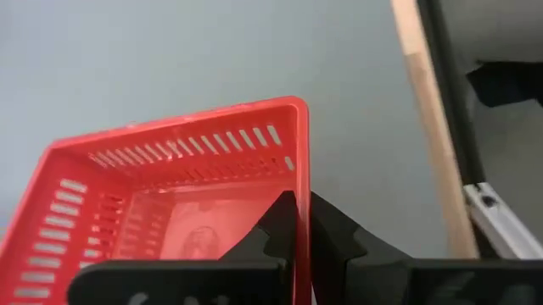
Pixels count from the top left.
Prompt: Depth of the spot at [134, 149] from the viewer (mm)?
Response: Looks like 174 mm.

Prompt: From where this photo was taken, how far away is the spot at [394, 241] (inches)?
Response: The depth is 11.7 in.

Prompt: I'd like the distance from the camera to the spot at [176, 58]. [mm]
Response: The depth is 312 mm.

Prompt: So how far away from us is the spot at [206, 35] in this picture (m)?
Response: 0.312 m or so.

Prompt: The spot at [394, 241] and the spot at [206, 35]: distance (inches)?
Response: approx 12.3 in

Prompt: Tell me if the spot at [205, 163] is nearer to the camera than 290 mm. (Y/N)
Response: Y.

